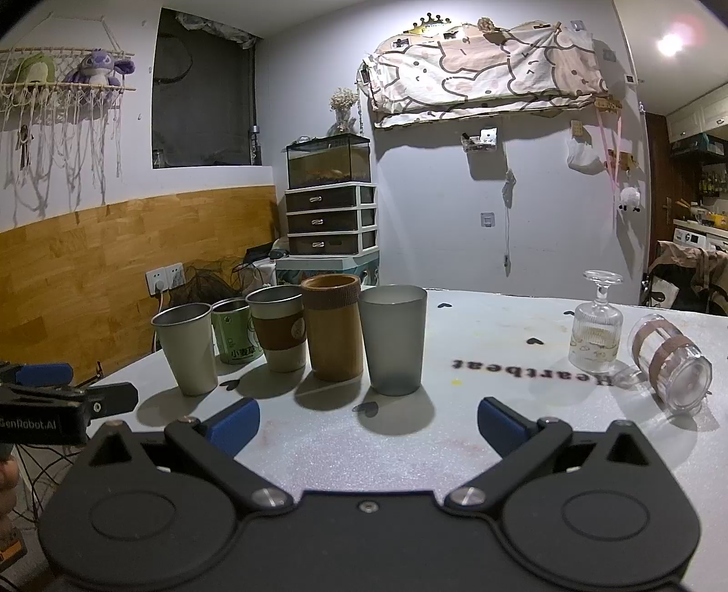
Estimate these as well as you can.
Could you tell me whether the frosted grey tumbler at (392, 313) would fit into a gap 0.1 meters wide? Yes
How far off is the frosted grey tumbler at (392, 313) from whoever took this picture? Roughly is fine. 0.34 meters
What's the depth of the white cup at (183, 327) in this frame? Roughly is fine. 0.35 meters
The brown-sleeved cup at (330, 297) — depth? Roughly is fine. 0.38 meters
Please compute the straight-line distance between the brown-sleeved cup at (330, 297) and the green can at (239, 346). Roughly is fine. 0.18 meters
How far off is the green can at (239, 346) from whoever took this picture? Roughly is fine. 0.46 meters
